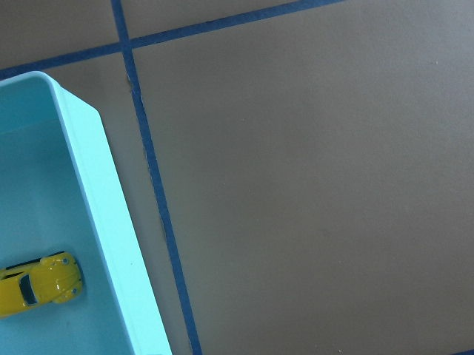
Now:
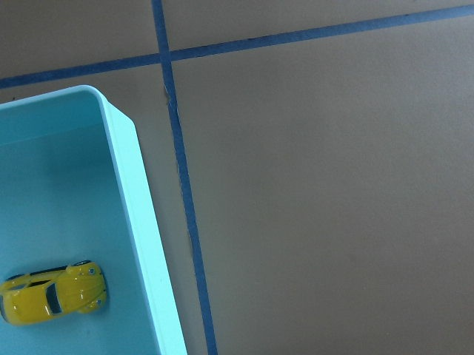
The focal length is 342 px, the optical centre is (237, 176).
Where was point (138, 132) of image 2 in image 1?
[104, 120]
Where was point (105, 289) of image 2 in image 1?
[81, 278]
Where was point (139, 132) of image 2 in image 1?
[105, 121]
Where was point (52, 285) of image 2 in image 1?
[26, 276]
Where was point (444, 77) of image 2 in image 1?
[404, 46]
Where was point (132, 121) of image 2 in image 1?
[96, 110]
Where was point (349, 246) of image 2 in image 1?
[320, 221]
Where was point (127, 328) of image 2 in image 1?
[106, 316]
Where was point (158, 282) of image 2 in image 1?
[126, 264]
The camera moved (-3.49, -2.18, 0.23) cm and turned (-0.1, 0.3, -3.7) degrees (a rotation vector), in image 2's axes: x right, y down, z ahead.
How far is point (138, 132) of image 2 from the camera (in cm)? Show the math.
Same point in image 1: (104, 120)
Lens distortion: small
With the camera's turn undone = (104, 120) rotated by (0.1, -0.3, 3.7) degrees = (106, 111)
Disparity in x = 106 - 138 = -32 px
Pixels from centre = 106 - 237 = -131 px
Depth = (focal length * move right - pixels from centre * move ahead) / disparity = (342 * (-3.49) - (-131) * 0.23) / (-32) = (-1193.58 - (-30.13)) / (-32) = -1163.45 / (-32) = 36.4 cm
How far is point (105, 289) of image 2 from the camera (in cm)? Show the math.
Same point in image 1: (81, 278)
Lens distortion: small
With the camera's turn undone = (81, 278) rotated by (0.1, -0.3, 3.7) degrees = (73, 267)
Disparity in x = 73 - 105 = -32 px
Pixels from centre = 73 - 237 = -164 px
Depth = (focal length * move right - pixels from centre * move ahead) / disparity = (342 * (-3.49) - (-164) * 0.23) / (-32) = (-1193.58 - (-37.72)) / (-32) = -1155.86 / (-32) = 36.1 cm
